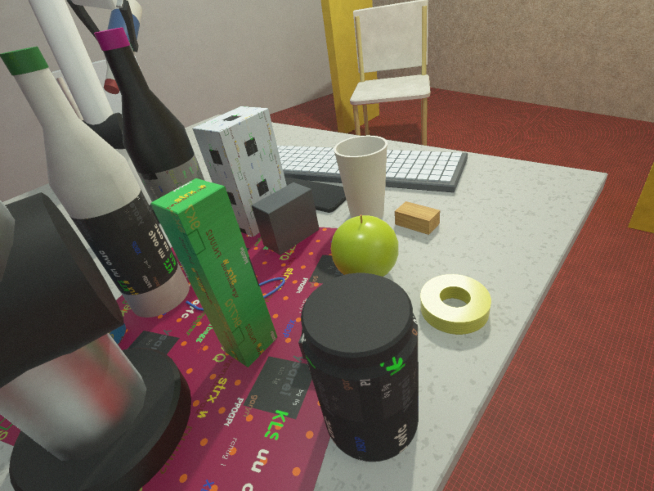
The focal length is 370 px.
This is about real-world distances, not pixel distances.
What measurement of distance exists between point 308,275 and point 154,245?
19.1 cm

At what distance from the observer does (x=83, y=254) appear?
0.915 ft

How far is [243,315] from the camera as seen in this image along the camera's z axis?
1.161ft

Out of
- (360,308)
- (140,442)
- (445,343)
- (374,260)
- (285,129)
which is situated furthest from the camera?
(285,129)

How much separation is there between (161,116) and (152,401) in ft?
1.033

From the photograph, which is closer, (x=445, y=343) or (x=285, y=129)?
(x=445, y=343)

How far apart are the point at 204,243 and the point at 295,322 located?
167 mm

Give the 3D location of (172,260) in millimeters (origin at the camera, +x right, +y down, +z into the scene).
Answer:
(-196, 19, 462)

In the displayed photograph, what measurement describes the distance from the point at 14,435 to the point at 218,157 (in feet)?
1.245

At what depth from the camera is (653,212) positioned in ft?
4.769

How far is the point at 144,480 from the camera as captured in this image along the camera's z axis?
29.7 cm

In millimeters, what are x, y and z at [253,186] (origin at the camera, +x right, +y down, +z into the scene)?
(-111, -88, 554)

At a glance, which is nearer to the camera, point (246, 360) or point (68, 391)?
point (68, 391)

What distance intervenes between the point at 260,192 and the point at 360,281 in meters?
0.349

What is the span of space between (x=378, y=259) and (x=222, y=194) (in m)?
0.192

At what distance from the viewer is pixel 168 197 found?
0.962 ft

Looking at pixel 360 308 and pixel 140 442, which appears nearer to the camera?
pixel 360 308

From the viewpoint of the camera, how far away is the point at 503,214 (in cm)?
53.0

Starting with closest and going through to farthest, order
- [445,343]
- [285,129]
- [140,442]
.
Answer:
[140,442]
[445,343]
[285,129]

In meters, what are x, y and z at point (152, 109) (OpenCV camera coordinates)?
(-0.205, -0.160, 0.429)

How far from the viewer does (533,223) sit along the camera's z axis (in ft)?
1.650

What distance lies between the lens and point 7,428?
366 mm

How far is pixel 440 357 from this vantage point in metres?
0.358
